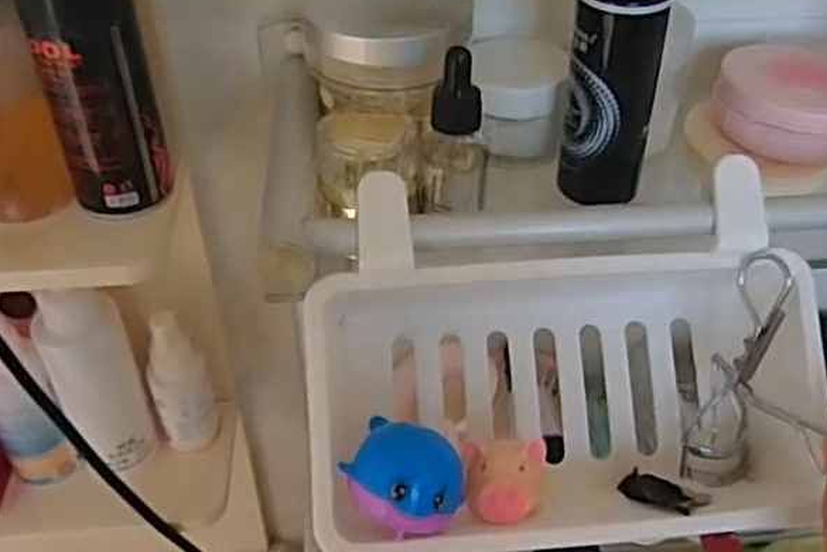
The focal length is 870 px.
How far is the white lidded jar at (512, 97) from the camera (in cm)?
42.2
